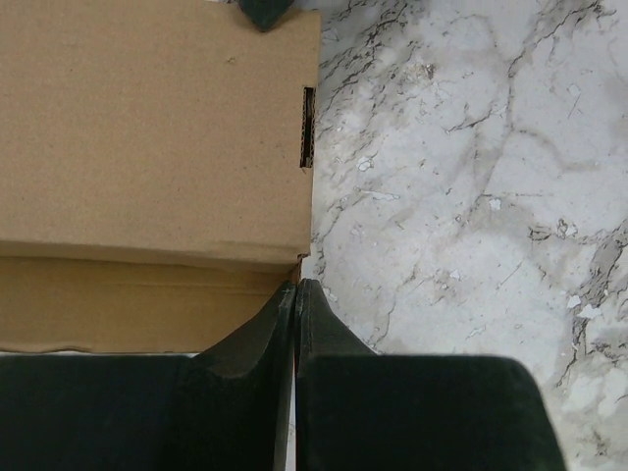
Q: the box at (158, 118) less than 4 in from the end effector fingertips
Options: Yes | No
A: Yes
